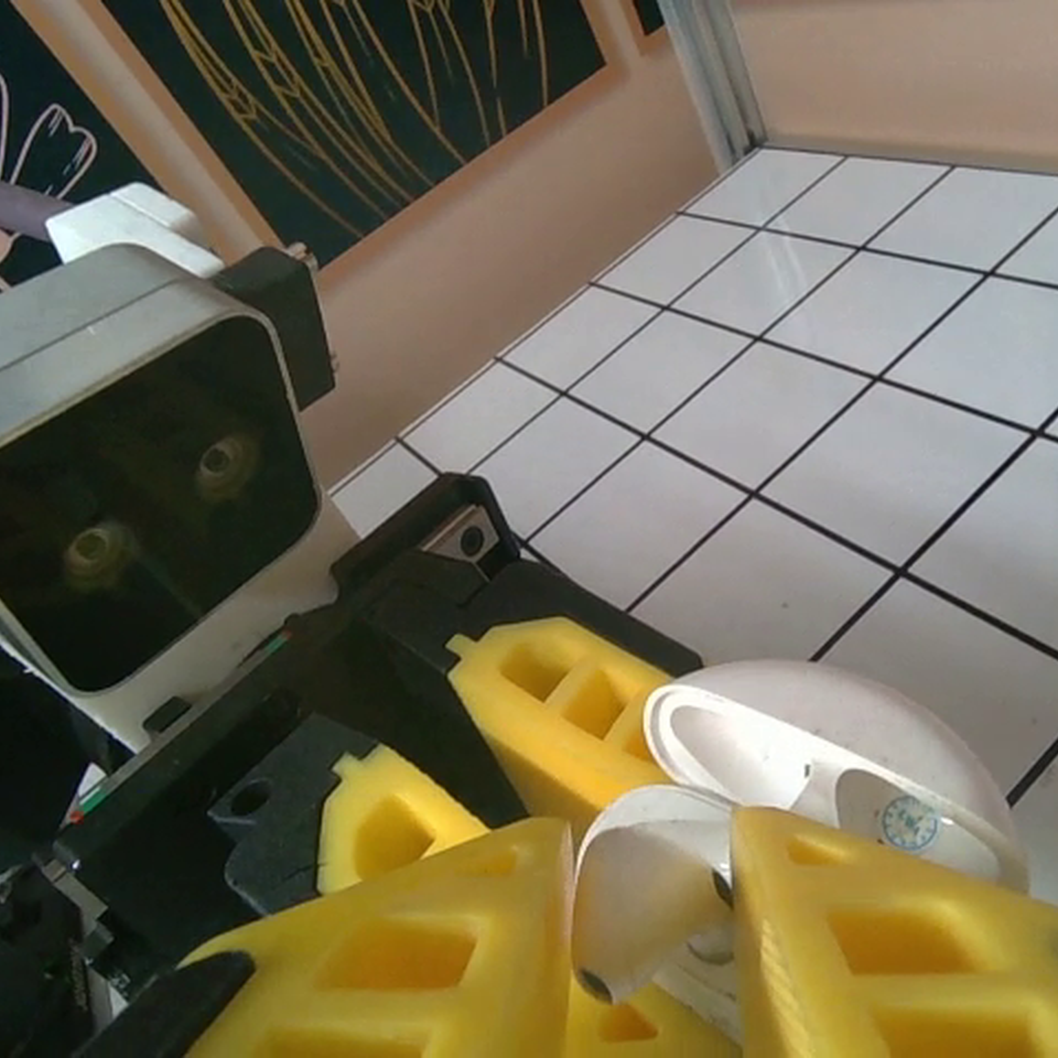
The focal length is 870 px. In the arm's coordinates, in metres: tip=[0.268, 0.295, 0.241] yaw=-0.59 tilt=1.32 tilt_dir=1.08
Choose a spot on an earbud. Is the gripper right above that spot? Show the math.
Earbud: pixel (649, 871)
Going straight down, the gripper lands at: (649, 859)
Offset right in the picture ≈ 0.002 m
Offset up in the picture ≈ -0.002 m
Picture right, in the arm's axes = (cos(yaw), sin(yaw)) = (cos(-0.59), sin(-0.59)) = (0.831, -0.556)
Picture up, in the arm's axes = (-sin(yaw), cos(yaw)) = (0.556, 0.831)
Move = offset right * picture right + offset up * picture up = 0.002 * (0.831, -0.556) + (-0.002) * (0.556, 0.831) = (0.001, -0.003) m
Goal = tip + move = (0.268, 0.295) + (0.001, -0.003) = (0.269, 0.292) m
Length of the move = sqrt(0.001^2 + (-0.003)^2) = 0.003 m
Lined up (within 0.02 m)? 0.003 < 0.02, so yes
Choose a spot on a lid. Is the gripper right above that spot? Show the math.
Lid: pixel (873, 739)
Going straight down, the gripper lands at: (649, 859)
Offset right in the picture ≈ 0.026 m
Offset up in the picture ≈ 0.010 m
Picture right, in the arm's axes = (cos(yaw), sin(yaw)) = (cos(-0.59), sin(-0.59)) = (0.831, -0.556)
Picture up, in the arm's axes = (-sin(yaw), cos(yaw)) = (0.556, 0.831)
Move = offset right * picture right + offset up * picture up = 0.026 * (0.831, -0.556) + 0.010 * (0.556, 0.831) = (0.027, -0.006) m
Goal = tip + move = (0.268, 0.295) + (0.027, -0.006) = (0.295, 0.289) m
Length of the move = sqrt(0.027^2 + (-0.006)^2) = 0.028 m
Lined up (within 0.02 m)? 0.028 >= 0.02, so no
